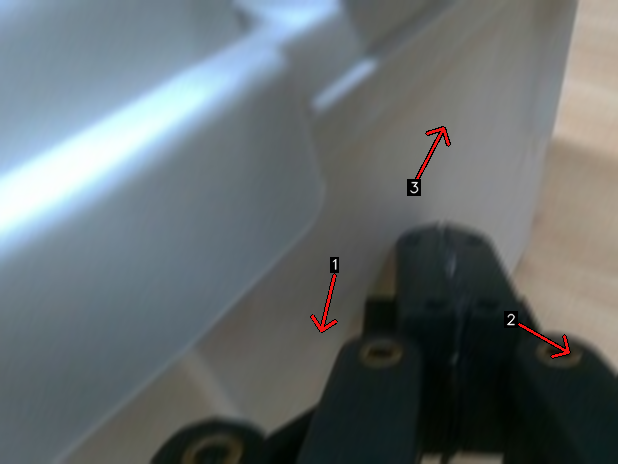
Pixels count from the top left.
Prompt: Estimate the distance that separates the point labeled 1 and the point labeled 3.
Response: 1.7 inches.

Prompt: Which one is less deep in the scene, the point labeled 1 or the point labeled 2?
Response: The point labeled 2.

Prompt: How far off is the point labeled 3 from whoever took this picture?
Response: 3.8 inches.

